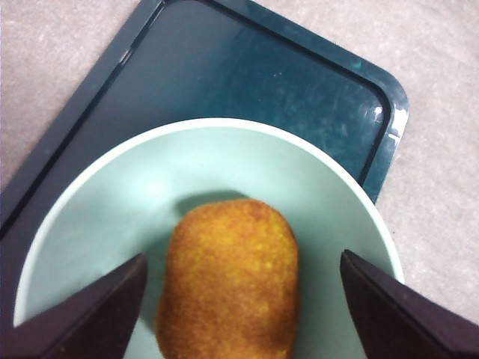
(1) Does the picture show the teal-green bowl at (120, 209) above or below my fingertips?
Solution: Above.
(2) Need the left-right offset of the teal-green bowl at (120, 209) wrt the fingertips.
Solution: Left: 52 millimetres.
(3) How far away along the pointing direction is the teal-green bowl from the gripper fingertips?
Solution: About 21 millimetres.
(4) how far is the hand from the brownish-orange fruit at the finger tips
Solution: About 16 millimetres.
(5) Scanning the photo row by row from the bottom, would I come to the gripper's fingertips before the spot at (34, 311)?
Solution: No.
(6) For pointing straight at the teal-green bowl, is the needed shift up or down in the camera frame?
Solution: Up.
